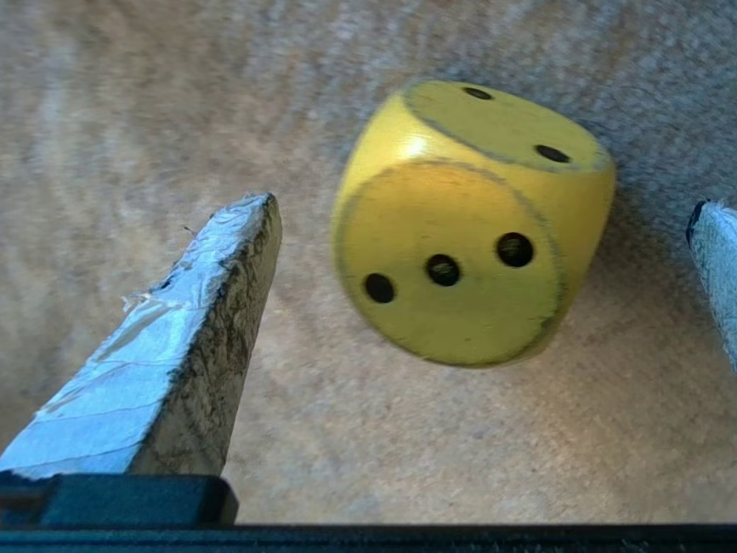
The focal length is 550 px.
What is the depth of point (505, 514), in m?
0.203
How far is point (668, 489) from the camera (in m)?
0.175
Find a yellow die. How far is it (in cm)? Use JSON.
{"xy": [473, 201], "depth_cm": 9.7}
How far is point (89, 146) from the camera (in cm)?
18.5
